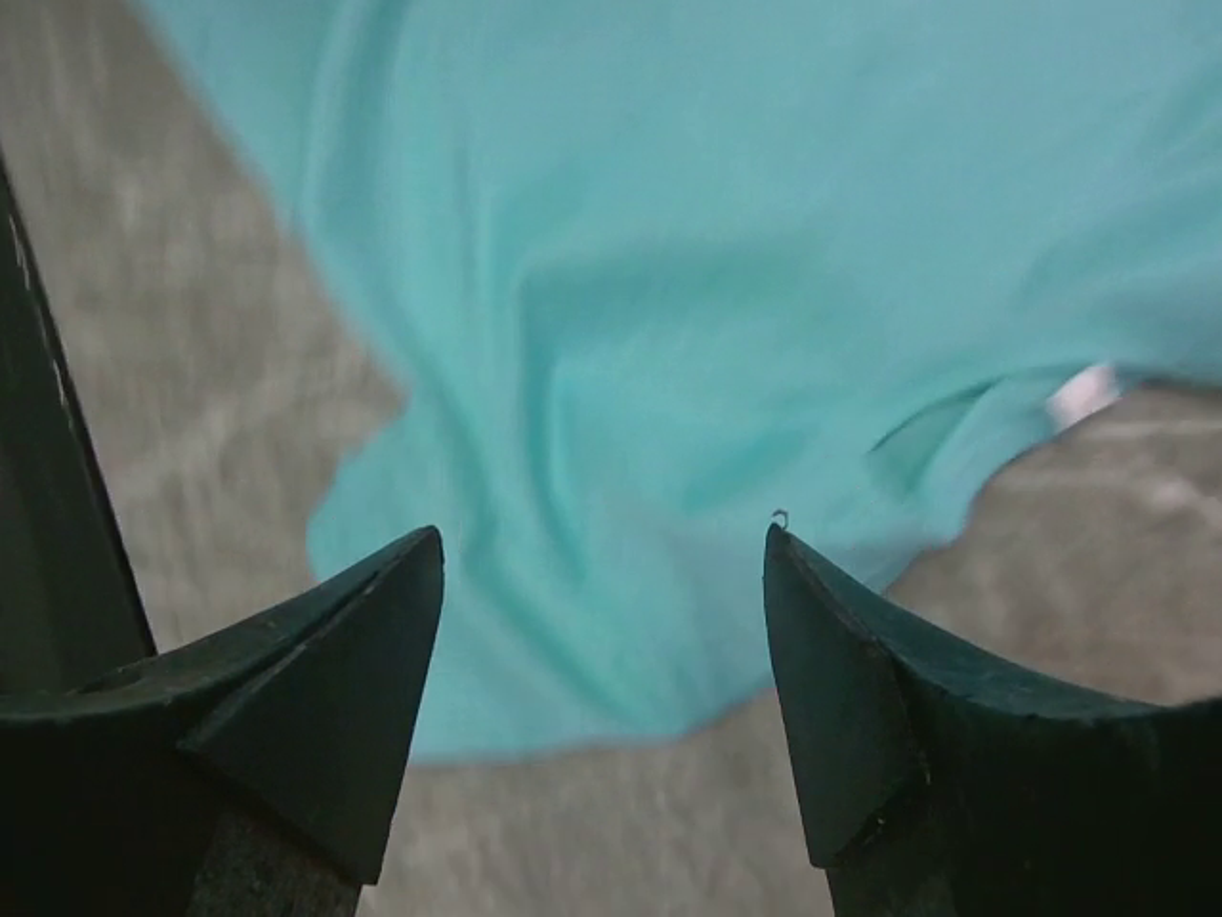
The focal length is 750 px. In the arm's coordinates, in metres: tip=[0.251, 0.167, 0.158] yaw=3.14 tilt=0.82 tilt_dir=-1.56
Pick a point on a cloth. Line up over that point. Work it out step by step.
Cloth: at (697, 268)
Going straight down, the gripper lands at: (625, 478)
Error right in the picture ~ 0.029 m
Error up in the picture ~ 0.085 m
Picture right, in the arm's axes = (cos(yaw), sin(yaw)) = (cos(3.14), sin(3.14)) = (-1.000, 0.002)
Picture up, in the arm's axes = (-sin(yaw), cos(yaw)) = (-0.002, -1.000)
Move = error right * picture right + error up * picture up = 0.029 * (-1.000, 0.002) + 0.085 * (-0.002, -1.000) = (-0.029, -0.085) m
Target = tip + move = (0.251, 0.167) + (-0.029, -0.085) = (0.222, 0.082) m
Distance to move = sqrt((-0.029)**2 + (-0.085)**2) = 0.090 m
Lined up already (within 0.02 m)? 0.090 >= 0.02, so no
